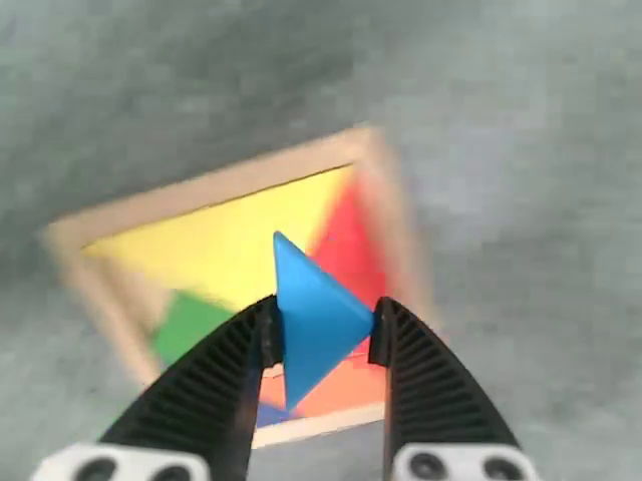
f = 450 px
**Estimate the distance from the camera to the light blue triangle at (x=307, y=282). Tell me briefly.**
Close to 118 mm.

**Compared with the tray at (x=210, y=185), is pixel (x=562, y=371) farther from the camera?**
Yes.

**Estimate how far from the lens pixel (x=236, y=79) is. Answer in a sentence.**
It's 152 mm away.

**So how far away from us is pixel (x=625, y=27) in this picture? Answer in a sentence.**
It's 155 mm away.

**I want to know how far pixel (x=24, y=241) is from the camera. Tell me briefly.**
Approximately 169 mm.

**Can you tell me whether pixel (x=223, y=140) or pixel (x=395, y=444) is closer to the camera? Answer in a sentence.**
Pixel (x=395, y=444) is nearer.

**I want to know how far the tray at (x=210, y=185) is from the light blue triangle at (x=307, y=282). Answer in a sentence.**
It's about 58 mm.

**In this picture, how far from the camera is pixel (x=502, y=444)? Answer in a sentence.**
Its depth is about 78 mm.

